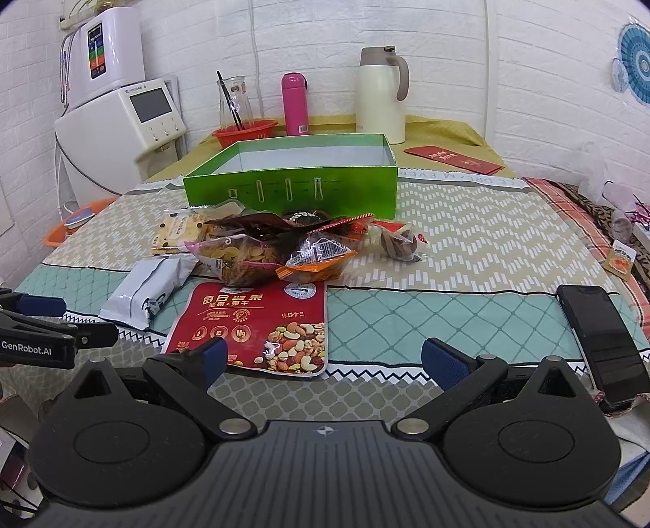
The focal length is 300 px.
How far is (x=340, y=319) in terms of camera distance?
0.238 metres

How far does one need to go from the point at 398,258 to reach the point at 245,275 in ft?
0.481

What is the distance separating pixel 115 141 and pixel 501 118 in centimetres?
112.6

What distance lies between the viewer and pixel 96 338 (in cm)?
16.2

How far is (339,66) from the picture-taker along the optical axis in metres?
0.709

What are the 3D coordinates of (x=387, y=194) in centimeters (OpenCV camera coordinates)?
(7.2, -8.2, 34.5)

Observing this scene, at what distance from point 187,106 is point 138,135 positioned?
0.238 metres

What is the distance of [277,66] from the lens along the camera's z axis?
0.731 metres

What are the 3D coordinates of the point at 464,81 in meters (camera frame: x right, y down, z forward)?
(0.385, -0.508, 0.666)

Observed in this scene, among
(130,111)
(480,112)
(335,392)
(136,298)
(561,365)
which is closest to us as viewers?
(561,365)

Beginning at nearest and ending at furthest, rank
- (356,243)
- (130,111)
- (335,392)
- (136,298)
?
(335,392), (136,298), (356,243), (130,111)

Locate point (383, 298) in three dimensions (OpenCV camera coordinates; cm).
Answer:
(4.9, 2.9, 25.6)

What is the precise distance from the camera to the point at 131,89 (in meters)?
0.623

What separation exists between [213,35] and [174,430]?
1014 millimetres

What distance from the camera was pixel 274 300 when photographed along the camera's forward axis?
0.246 meters

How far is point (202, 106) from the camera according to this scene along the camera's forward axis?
2.702ft

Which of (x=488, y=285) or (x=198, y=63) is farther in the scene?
(x=198, y=63)

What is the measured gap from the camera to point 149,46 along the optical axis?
0.695 m

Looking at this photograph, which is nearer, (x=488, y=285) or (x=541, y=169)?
(x=488, y=285)

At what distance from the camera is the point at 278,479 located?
0.040 meters

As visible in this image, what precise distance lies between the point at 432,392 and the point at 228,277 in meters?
0.192

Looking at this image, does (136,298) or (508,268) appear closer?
(136,298)

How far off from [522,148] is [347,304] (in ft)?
2.762
